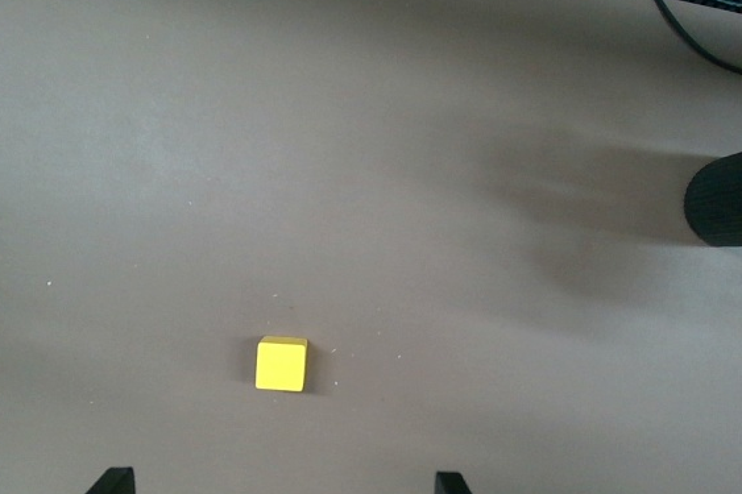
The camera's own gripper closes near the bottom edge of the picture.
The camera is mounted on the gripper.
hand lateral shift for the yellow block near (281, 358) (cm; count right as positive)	-3
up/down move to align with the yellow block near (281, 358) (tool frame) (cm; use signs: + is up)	-5
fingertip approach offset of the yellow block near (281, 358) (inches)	14
